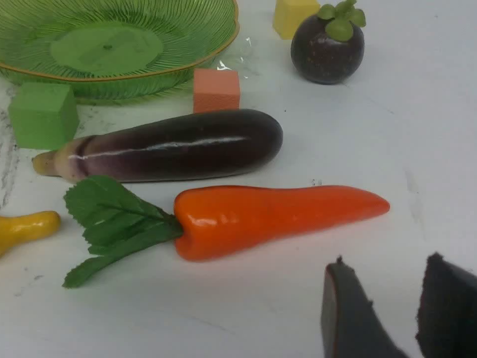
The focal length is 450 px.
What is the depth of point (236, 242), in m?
0.249
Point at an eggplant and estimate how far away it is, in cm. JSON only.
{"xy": [209, 144], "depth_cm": 29.2}
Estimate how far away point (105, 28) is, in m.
0.469
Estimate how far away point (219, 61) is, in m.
0.436
